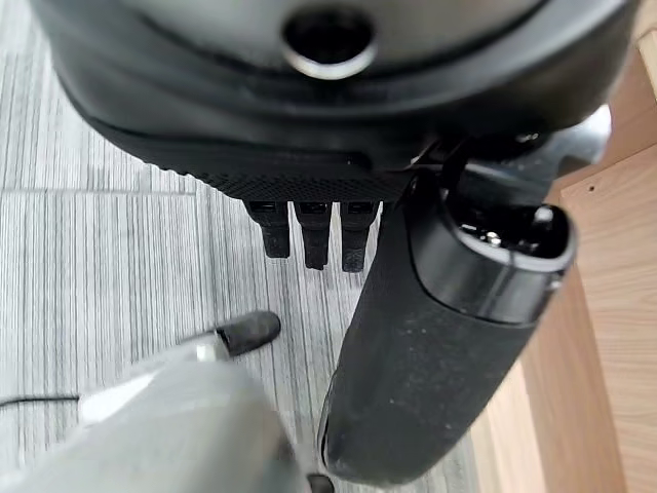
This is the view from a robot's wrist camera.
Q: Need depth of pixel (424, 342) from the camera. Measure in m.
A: 0.061 m.
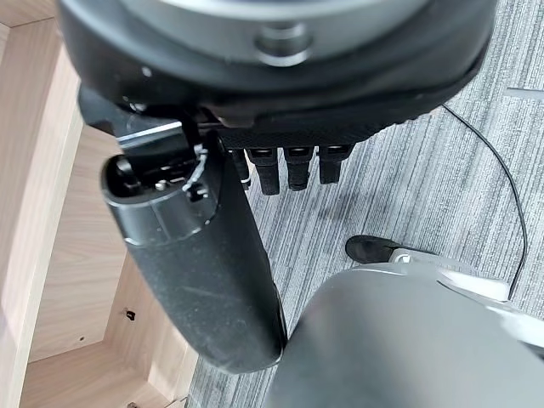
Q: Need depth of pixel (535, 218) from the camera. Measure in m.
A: 0.470 m.
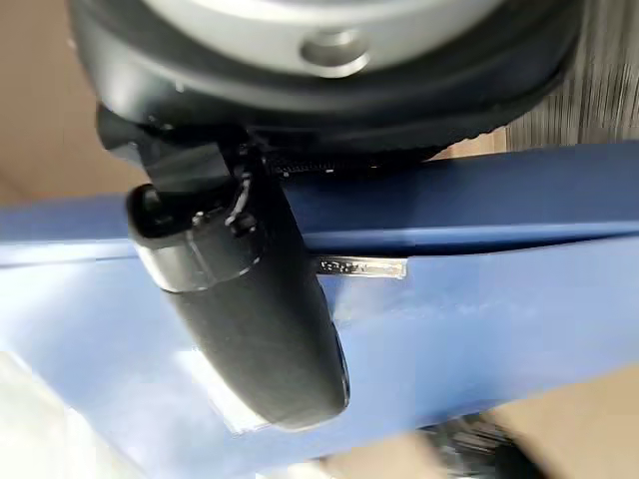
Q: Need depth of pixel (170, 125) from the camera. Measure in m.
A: 0.055 m.
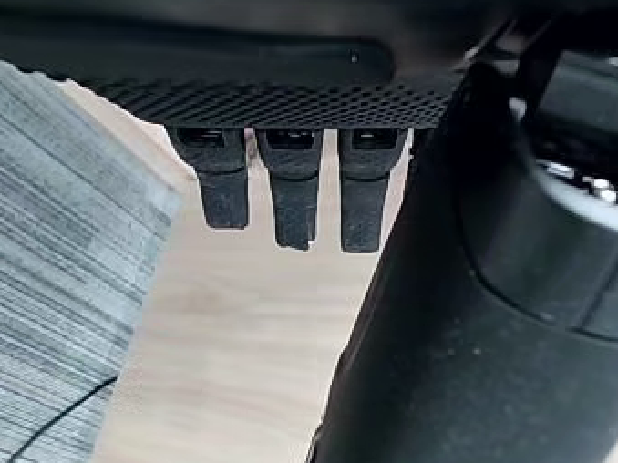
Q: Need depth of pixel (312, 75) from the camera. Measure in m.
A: 0.064 m.
